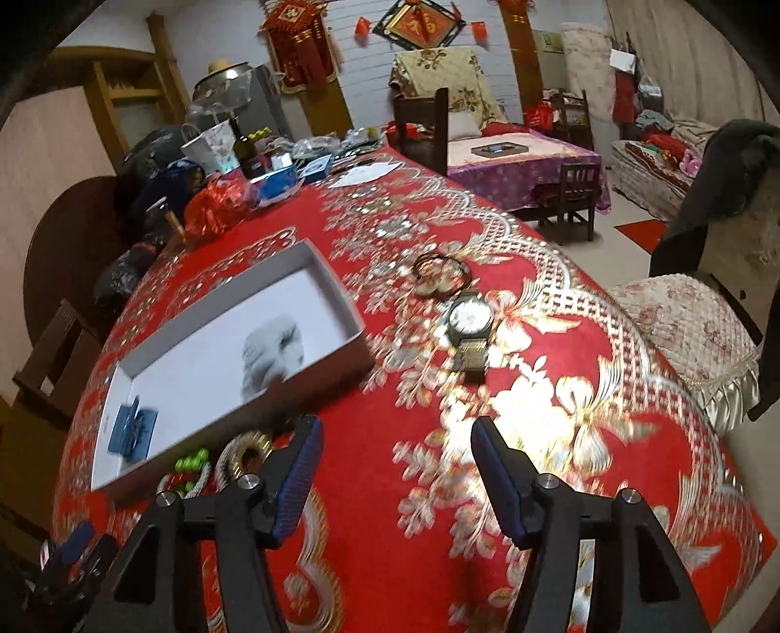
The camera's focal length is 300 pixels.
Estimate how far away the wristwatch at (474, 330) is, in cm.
23.0
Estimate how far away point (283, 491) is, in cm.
7.4
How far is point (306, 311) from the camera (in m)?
0.295
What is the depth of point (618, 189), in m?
1.757
